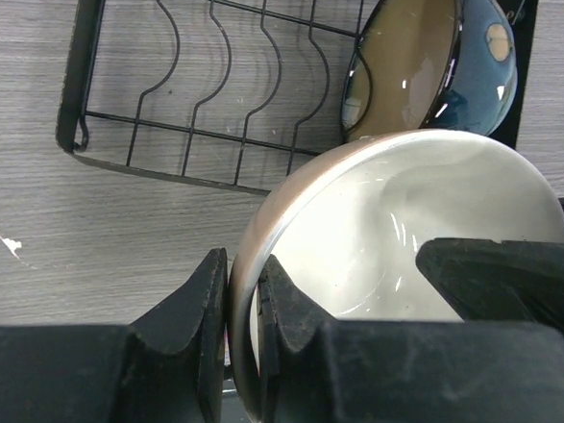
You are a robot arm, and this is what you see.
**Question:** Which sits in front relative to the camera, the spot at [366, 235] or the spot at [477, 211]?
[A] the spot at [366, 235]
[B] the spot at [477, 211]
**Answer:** B

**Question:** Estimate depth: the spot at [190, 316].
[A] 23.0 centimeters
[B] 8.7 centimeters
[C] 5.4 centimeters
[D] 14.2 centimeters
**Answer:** B

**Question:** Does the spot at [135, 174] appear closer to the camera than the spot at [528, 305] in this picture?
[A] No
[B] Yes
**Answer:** A

